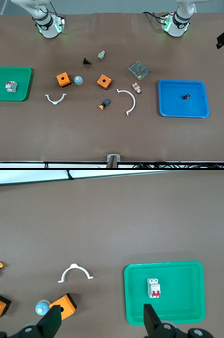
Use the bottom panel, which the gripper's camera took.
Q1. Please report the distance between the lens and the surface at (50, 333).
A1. Its depth is about 12.2 cm.

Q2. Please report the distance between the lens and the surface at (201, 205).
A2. Its depth is about 59.7 cm.

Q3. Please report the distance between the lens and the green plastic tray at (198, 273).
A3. Its depth is about 59.2 cm.

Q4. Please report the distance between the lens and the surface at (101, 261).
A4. Its depth is about 61.0 cm.

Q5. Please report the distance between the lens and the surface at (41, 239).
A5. Its depth is about 61.3 cm.

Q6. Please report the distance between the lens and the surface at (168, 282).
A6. Its depth is about 60.8 cm.

